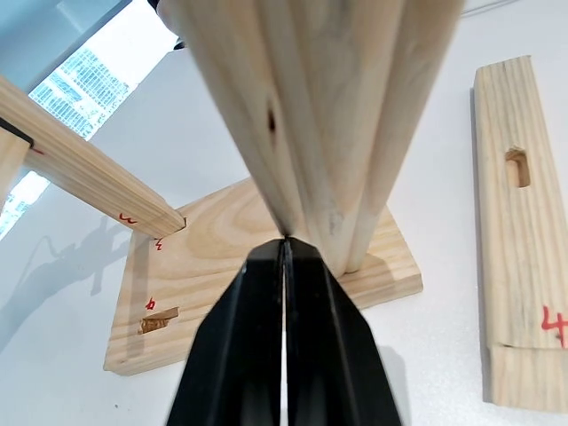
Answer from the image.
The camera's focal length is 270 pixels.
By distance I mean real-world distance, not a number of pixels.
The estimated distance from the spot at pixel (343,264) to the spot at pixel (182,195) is 23.9 cm.
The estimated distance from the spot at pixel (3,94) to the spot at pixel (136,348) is 18.3 cm.
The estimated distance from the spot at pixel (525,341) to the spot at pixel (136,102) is 66.5 cm.
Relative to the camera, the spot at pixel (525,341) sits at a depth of 12.1 cm.
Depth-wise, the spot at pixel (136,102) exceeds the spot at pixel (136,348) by 34.1 cm.
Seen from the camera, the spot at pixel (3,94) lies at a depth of 14.9 cm.
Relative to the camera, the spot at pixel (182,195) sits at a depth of 32.4 cm.
